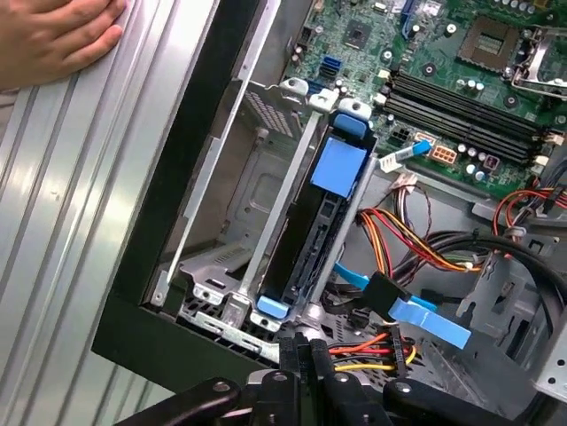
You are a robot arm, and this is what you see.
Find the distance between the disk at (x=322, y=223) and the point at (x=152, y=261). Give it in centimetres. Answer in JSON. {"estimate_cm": 9.1}
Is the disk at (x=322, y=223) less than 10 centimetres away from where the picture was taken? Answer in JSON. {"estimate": false}
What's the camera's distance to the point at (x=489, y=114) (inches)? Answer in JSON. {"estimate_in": 11.8}
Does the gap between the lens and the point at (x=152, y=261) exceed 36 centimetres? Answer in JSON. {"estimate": false}
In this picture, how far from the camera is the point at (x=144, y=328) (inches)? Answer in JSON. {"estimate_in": 7.2}
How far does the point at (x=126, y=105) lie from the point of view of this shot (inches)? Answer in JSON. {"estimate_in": 14.3}
